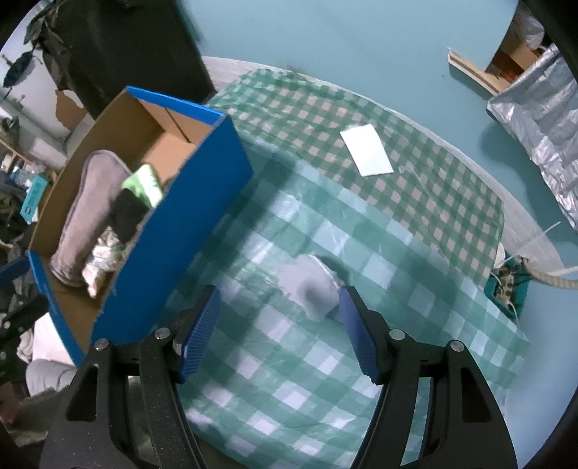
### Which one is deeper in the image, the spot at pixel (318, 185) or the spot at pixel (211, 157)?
The spot at pixel (318, 185)

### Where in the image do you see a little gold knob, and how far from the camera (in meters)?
I don't see a little gold knob.

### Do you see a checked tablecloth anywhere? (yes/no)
Yes

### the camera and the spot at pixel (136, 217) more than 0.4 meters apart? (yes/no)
No

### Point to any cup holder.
I don't see any cup holder in this image.

